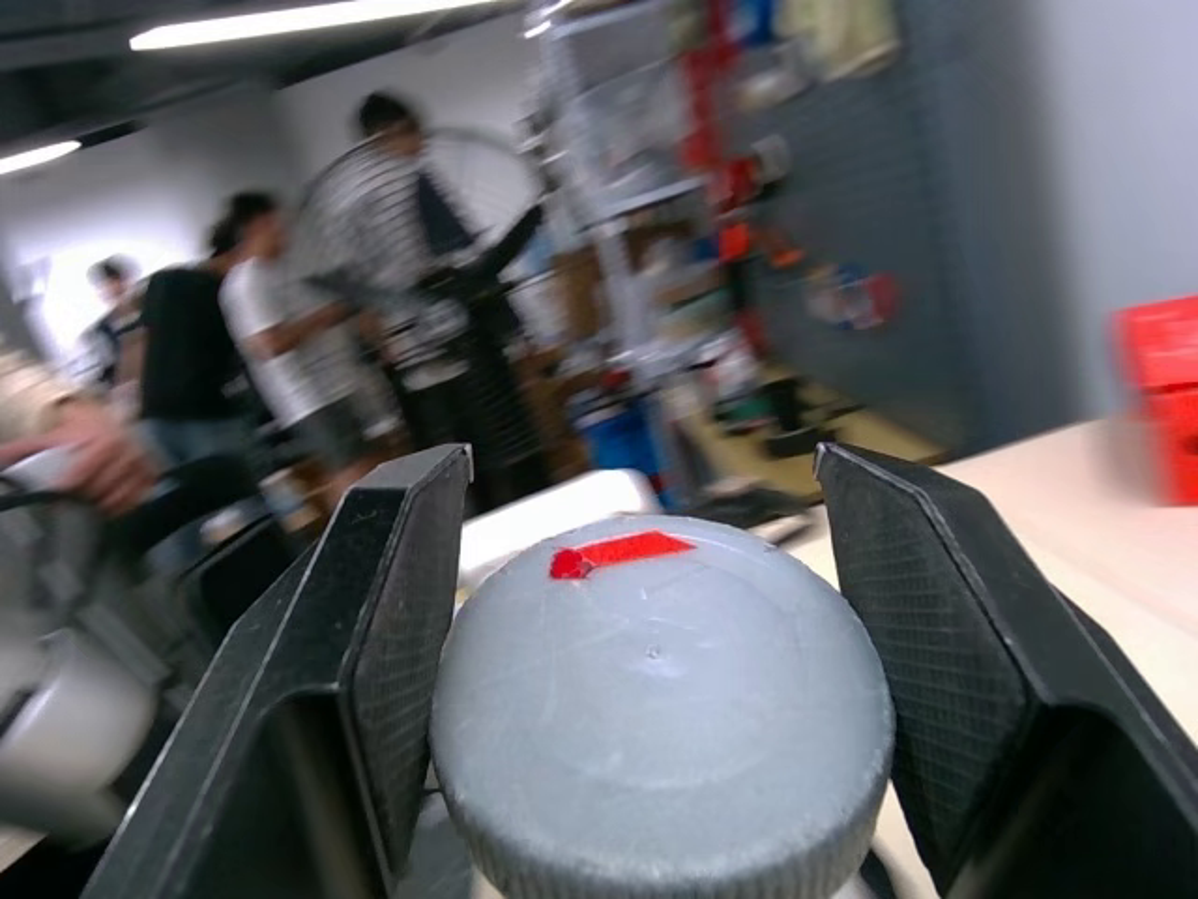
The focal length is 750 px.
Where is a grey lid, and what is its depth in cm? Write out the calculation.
Position in the image: (667, 725)
Endpoints: (435, 707), (890, 707)
Span in pixels = 890 - 435 = 455 px
Actual span ≈ 4.4 cm
Distance from the camera = focal length * actual span / span in pixels = 750 * 4.4 / 455 = 7.3 cm
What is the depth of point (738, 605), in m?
0.077
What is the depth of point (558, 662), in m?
0.073
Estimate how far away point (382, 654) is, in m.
0.061
